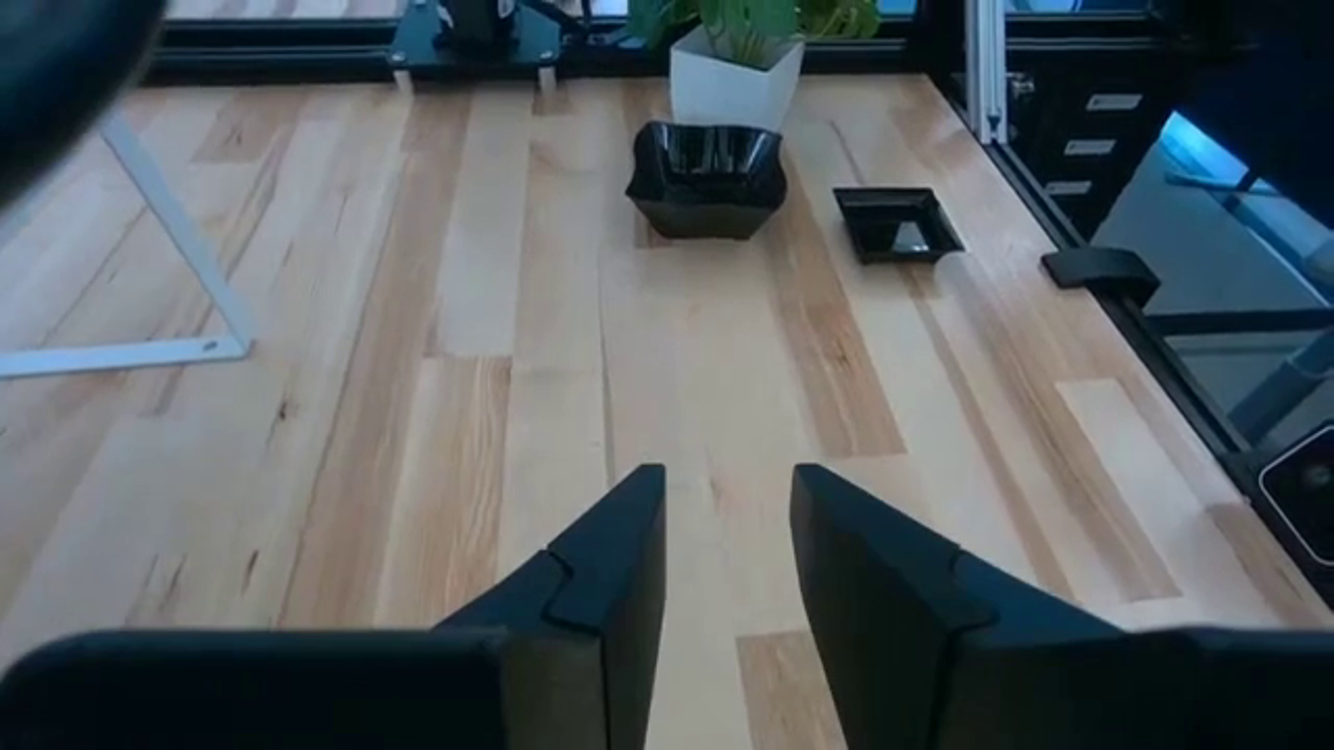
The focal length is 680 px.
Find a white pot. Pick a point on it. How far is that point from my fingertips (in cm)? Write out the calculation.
Where the fingertips would meet: at (734, 500), depth ≈ 11.0 cm
White pot: at (724, 92), depth ≈ 42.0 cm
Ahead = object depth − fingertip depth = 42.0 − 11.0 = 31.0 cm
Right of the fingertips ≈ 2.3 cm
Down from the fingertips ≈ -20.0 cm
Total distance = √(ahead² + right² + down²) = √(31.0² + 2.3² + (-20.0)²) = 37.0 cm
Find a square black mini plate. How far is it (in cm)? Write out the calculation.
Location: (901, 230)
Edge pixels: (848, 226), (950, 222)
Span in pixels = √((950 − 848)² + (226 − 222)²) = 102 px
Physical span ≈ 5.9 cm
Distance = focal length × physical span / span in pixels = 680 × 5.9 / 102 = 39.3 cm
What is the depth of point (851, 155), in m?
0.467
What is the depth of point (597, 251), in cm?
38.9
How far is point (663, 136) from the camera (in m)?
0.419
